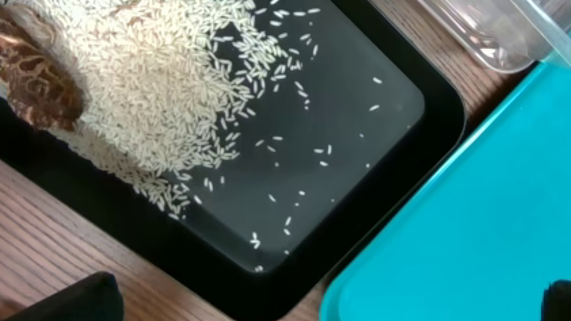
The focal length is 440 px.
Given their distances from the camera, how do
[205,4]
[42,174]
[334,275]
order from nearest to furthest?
1. [205,4]
2. [42,174]
3. [334,275]

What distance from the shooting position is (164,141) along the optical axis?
27.4 centimetres

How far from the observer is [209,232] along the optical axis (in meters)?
0.295

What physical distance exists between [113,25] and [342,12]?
129 mm

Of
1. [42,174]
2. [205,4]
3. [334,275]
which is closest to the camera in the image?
[205,4]

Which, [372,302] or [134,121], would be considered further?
[372,302]

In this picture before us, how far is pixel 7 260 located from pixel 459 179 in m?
0.295

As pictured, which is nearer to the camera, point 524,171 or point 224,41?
point 224,41

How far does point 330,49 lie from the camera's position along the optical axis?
0.259 m

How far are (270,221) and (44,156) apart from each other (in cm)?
14.0

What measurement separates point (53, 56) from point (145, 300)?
0.165 meters

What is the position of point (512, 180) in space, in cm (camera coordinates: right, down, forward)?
(15.4, 1.4, 28.4)

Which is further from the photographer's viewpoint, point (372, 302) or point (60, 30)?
point (372, 302)

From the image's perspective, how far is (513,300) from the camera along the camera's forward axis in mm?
313

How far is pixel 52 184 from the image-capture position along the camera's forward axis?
0.906 ft

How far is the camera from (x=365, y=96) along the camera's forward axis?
0.877 ft

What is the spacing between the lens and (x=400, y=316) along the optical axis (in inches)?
12.39

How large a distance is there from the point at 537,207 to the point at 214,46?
240mm

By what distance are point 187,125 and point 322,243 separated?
11.3 centimetres

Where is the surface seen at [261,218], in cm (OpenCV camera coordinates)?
(-1.5, 3.8, 29.2)

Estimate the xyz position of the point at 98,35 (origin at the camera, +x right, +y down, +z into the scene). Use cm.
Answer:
(-10.3, -7.0, 25.4)

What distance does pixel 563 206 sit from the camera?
29.1 cm

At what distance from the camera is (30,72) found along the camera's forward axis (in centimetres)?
24.0
